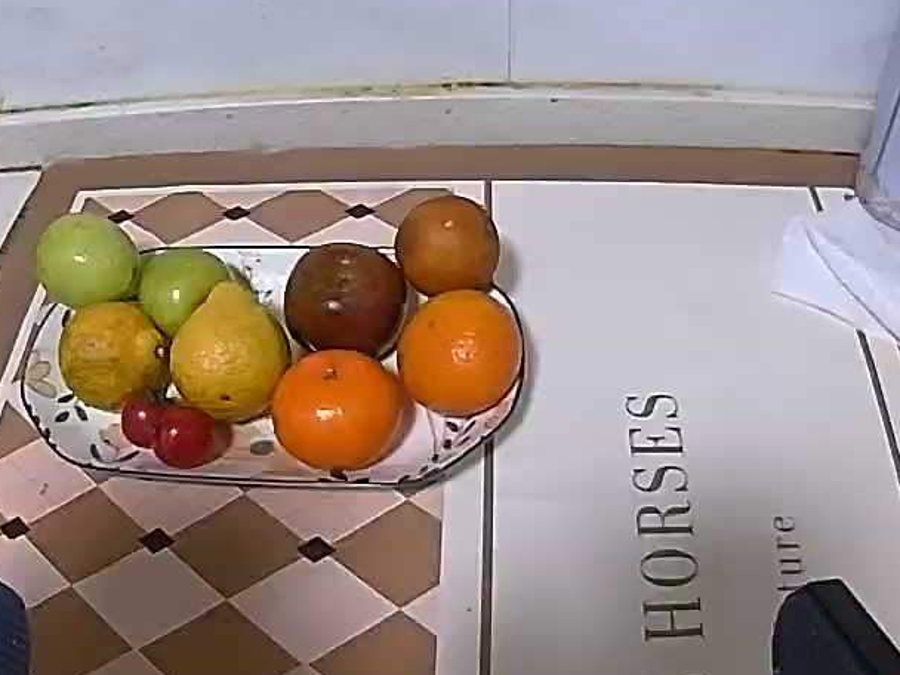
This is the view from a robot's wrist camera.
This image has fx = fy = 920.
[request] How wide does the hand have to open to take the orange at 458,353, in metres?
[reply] About 0.06 metres.
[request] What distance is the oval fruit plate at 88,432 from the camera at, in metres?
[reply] About 0.48 metres.
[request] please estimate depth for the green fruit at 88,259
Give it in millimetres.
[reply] About 485 millimetres.
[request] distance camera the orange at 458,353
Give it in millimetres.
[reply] About 439 millimetres.
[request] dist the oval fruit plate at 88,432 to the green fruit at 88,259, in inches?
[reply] About 4 inches.
